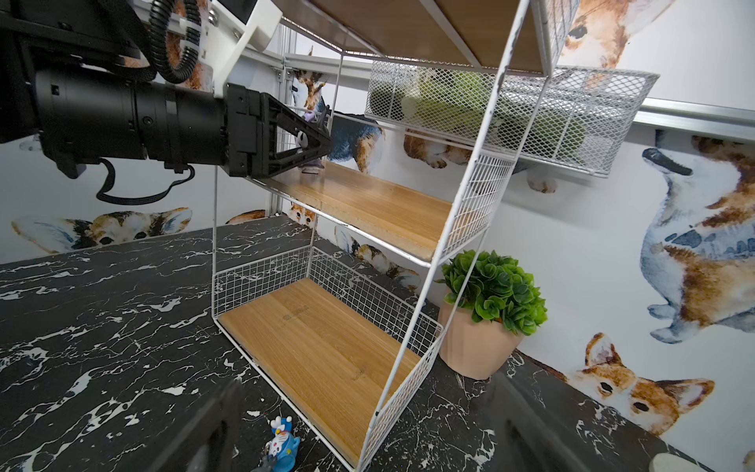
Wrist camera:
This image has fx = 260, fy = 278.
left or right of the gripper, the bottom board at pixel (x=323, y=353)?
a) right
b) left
b
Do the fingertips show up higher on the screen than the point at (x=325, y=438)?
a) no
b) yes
b
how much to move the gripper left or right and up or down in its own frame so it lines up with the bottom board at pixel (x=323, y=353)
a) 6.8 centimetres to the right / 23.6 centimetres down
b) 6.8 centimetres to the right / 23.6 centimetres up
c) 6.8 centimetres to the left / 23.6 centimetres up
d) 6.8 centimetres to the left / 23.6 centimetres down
d
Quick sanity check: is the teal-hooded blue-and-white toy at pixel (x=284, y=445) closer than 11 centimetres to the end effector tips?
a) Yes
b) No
b
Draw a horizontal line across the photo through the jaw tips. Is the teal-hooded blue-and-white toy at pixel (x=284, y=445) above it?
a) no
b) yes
a
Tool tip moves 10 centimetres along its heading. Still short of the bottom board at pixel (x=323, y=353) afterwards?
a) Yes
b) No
a
